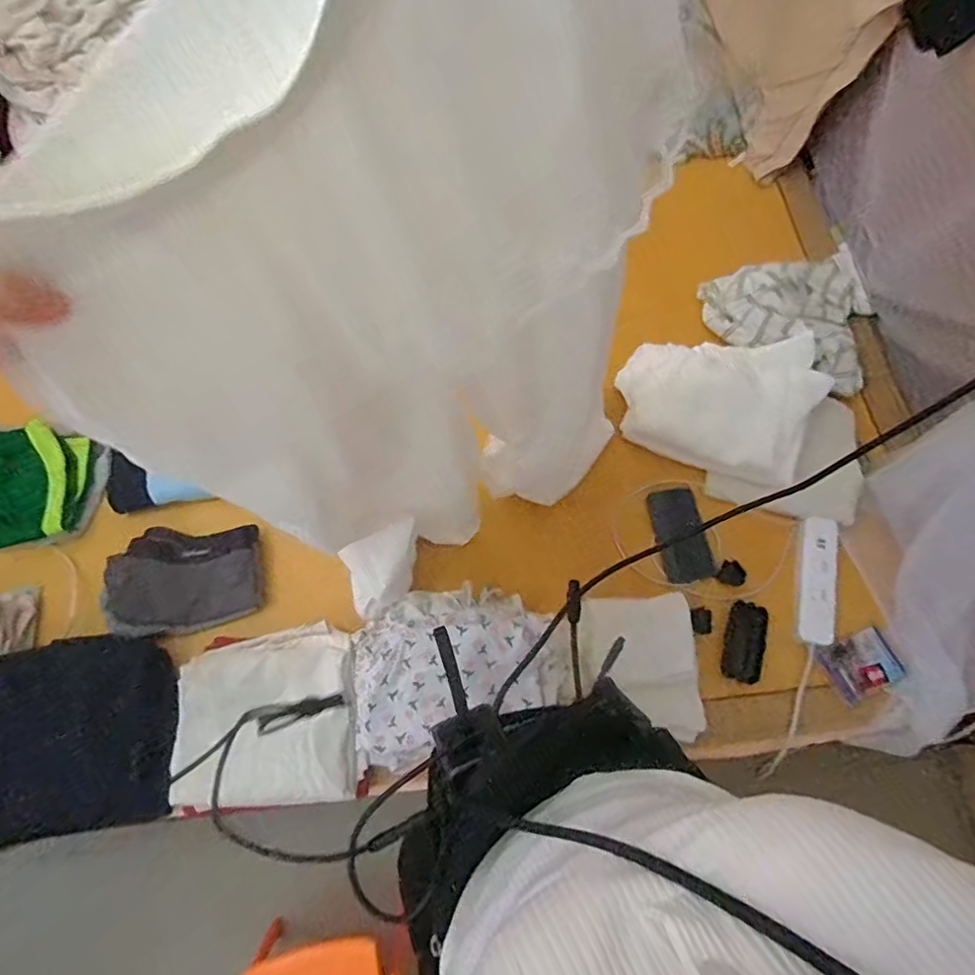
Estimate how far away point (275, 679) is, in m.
0.757
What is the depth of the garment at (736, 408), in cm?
94.2
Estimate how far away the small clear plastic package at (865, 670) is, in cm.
83.1
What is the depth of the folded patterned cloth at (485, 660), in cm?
78.3
